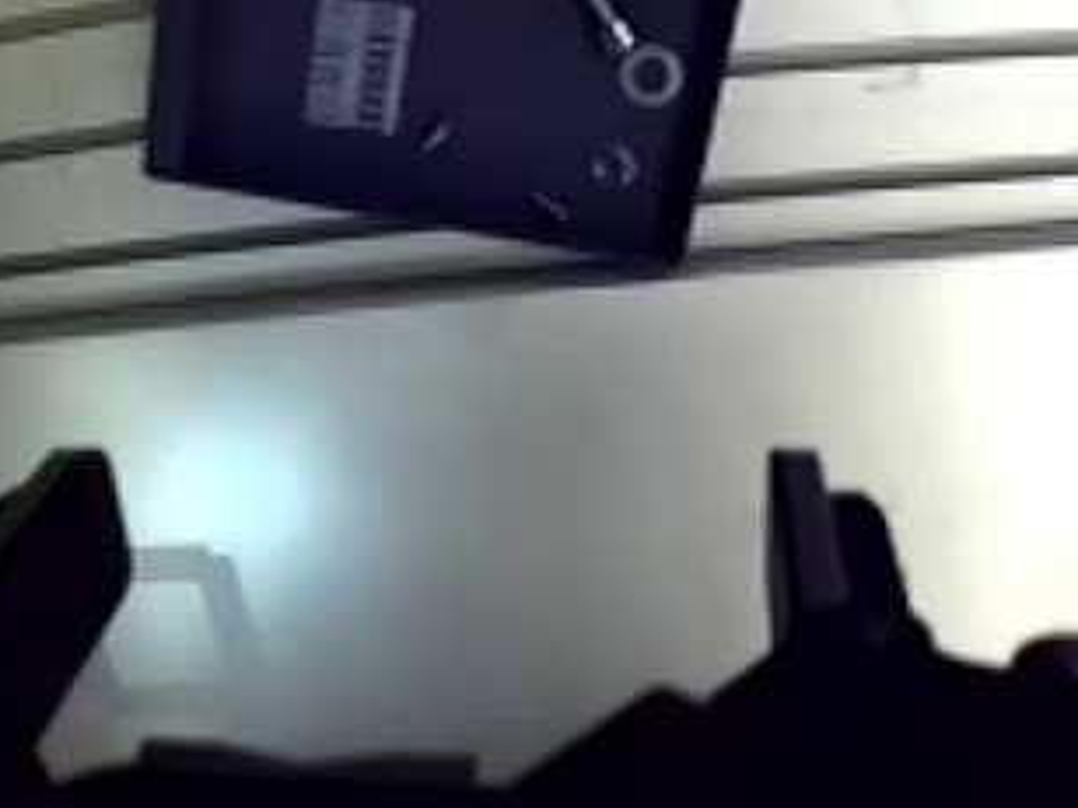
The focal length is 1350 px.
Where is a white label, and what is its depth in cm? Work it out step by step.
Position in the image: (358, 61)
Endpoints: (349, 127), (367, 2)
Apparent span = √((367 - 349)² + (127 - 2)²) = 126 px
Real span ≈ 4.8 cm
Depth = focal length · real span / apparent span = 1350 · 4.8 / 126 = 51.4 cm
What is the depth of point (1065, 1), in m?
0.494
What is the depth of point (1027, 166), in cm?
52.6
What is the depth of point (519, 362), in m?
0.535
